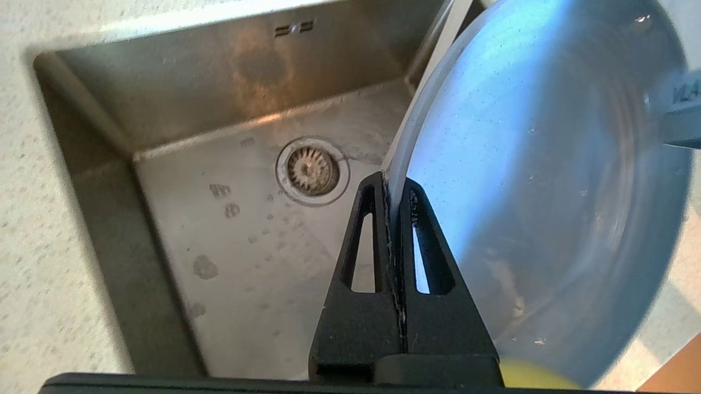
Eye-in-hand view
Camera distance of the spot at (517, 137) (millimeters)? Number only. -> 172
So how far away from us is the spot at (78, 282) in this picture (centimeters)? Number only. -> 26.0
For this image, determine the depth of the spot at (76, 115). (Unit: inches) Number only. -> 13.8
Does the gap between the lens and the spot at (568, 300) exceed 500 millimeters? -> No
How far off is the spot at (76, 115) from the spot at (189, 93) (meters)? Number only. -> 0.133
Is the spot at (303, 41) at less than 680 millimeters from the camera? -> Yes
